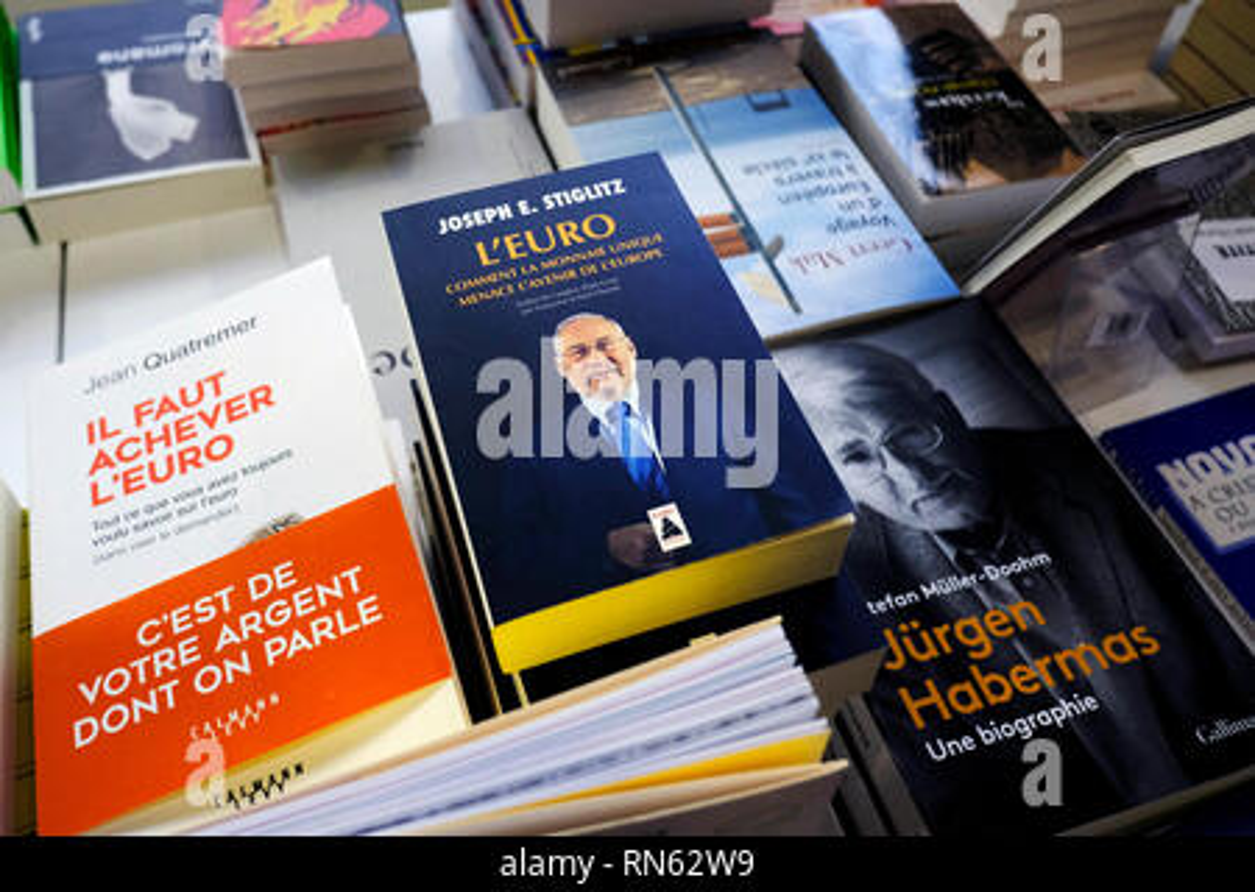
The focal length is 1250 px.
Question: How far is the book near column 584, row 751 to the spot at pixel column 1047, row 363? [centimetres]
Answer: I get 32.3 cm.

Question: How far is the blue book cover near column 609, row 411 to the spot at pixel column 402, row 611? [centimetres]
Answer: I get 9.1 cm.

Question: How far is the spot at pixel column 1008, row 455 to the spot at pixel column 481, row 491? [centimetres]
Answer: I get 24.6 cm.

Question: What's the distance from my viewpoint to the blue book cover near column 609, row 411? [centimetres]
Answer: Roughly 39.8 cm.

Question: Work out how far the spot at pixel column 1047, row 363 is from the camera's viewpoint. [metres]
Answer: Roughly 0.557 m from the viewpoint.

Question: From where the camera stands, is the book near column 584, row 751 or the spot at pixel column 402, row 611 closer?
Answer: The book near column 584, row 751.

